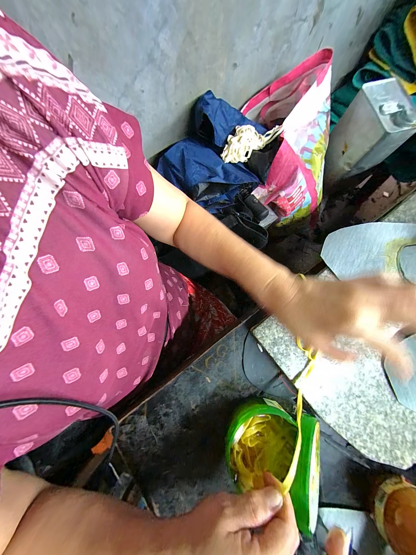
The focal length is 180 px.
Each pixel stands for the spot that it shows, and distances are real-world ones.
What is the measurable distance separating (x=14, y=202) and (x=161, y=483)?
36.2 centimetres

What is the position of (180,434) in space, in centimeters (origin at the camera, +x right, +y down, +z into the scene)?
(-3.9, 22.8, 25.5)

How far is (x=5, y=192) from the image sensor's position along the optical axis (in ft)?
0.369

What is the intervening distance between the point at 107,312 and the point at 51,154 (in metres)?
0.151

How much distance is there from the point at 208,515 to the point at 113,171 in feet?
1.098

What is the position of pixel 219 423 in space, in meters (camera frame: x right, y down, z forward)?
(0.017, 0.213, 0.256)

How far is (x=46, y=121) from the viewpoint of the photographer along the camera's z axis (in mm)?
122

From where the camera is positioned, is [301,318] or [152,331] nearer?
[301,318]

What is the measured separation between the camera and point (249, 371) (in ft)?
0.901

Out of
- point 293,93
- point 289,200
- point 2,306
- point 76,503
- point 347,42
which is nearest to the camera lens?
point 2,306

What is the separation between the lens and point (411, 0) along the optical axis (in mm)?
489

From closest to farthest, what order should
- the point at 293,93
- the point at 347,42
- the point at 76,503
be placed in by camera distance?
the point at 76,503, the point at 293,93, the point at 347,42

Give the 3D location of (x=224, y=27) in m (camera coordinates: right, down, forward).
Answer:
(0.031, -0.473, 0.332)

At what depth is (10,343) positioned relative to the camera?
128 mm

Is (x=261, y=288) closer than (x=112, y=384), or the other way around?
(x=261, y=288)

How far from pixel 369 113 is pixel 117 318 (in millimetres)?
700

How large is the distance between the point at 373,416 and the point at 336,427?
2.18 inches

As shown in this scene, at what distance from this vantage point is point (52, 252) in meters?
0.140

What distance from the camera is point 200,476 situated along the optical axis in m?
0.243

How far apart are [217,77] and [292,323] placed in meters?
0.539

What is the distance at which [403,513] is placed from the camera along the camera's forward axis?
0.674 feet

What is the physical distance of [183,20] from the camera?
0.296 metres

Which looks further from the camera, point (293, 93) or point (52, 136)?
point (293, 93)
